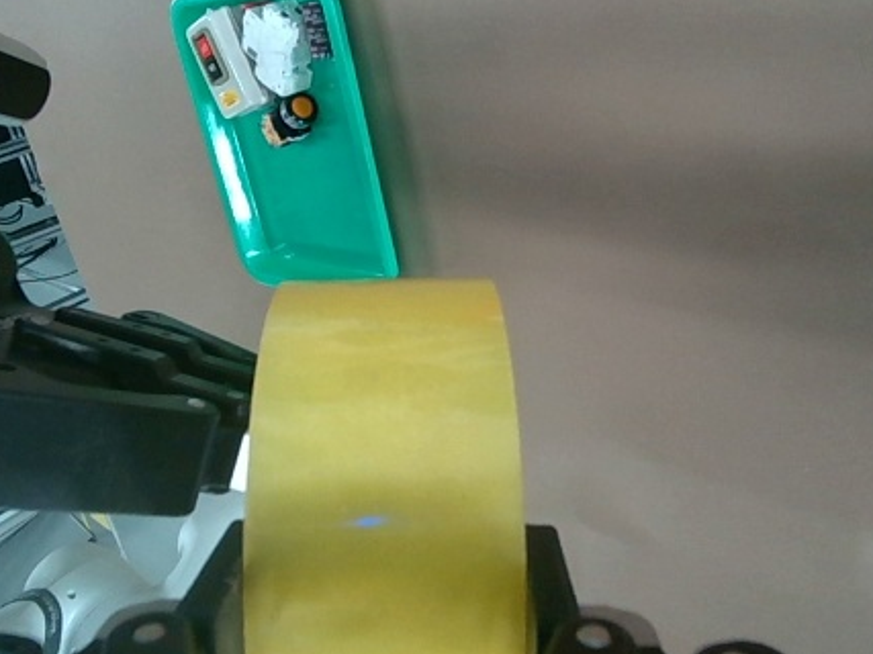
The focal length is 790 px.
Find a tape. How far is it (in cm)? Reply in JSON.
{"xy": [385, 583], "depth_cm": 14.1}
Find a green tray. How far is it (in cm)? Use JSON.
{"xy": [303, 203], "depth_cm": 87.2}
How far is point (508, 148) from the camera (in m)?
0.660
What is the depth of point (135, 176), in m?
1.114
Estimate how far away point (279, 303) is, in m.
0.171
